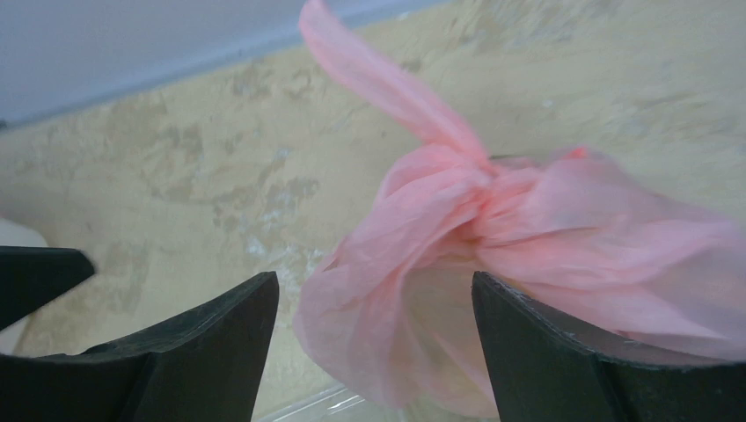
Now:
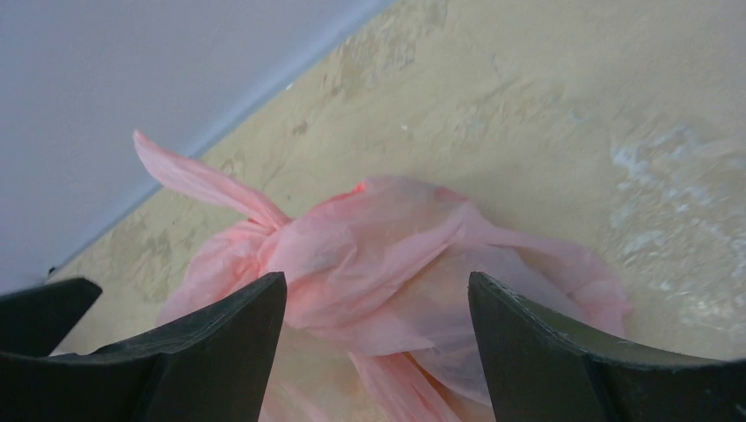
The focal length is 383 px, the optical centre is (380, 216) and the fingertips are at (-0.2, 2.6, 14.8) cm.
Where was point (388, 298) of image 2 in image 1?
[650, 277]
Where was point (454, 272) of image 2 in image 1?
[710, 268]
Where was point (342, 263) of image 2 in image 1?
[609, 228]
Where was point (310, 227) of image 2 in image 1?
[576, 180]
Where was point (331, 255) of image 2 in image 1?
[598, 216]
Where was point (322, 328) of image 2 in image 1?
[559, 286]
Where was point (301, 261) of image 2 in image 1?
[563, 213]
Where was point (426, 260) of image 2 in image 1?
[692, 250]
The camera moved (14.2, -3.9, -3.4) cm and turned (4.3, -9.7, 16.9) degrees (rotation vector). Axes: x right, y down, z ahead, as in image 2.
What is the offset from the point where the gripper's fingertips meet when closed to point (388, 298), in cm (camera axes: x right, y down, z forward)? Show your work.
Same point in image 1: (650, 277)
Lens distortion: small
With the camera's turn undone = (650, 277) rotated by (-4.3, 9.7, -16.9) degrees = (776, 213)
Parallax in x = 776 - 388 = 388 px
Pixels from centre = 776 - 380 = 396 px
Depth = (focal length * move right - pixels from centre * move ahead) / parallax = (383 * 14.2 - 396 * (-3.4)) / 388 = (5438.6 - (-1346.4)) / 388 = 6785 / 388 = 17.5 cm
Right of the camera = (x - centre x) * depth / focal length = (388 - 380) * 17.5 / 383 = 0.4 cm
Down from the camera = (y - centre y) * depth / focal length = (298 - 216) * 17.5 / 383 = 3.7 cm
From the fingertips = (right, down, depth) - fingertips = (0.4, 3.7, 17.5) - (-0.2, 2.6, 14.8) = (0.6, 1.1, 2.7) cm
Is that point where the fingertips would close? no
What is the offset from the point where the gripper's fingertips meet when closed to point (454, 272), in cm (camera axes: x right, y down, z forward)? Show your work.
Same point in image 1: (710, 268)
Lens distortion: small
With the camera's turn undone = (710, 268) rotated by (-4.3, 9.7, -16.9) degrees = (851, 181)
Parallax in x = 851 - 454 = 397 px
Pixels from centre = 851 - 380 = 471 px
Depth = (focal length * move right - pixels from centre * move ahead) / parallax = (383 * 14.2 - 471 * (-3.4)) / 397 = (5438.6 - (-1601.4)) / 397 = 7040 / 397 = 17.7 cm
Right of the camera = (x - centre x) * depth / focal length = (454 - 380) * 17.7 / 383 = 3.4 cm
Down from the camera = (y - centre y) * depth / focal length = (272 - 216) * 17.7 / 383 = 2.6 cm
From the fingertips = (right, down, depth) - fingertips = (3.4, 2.6, 17.7) - (-0.2, 2.6, 14.8) = (3.6, 0.0, 2.9) cm
Is that point where the fingertips would close? no
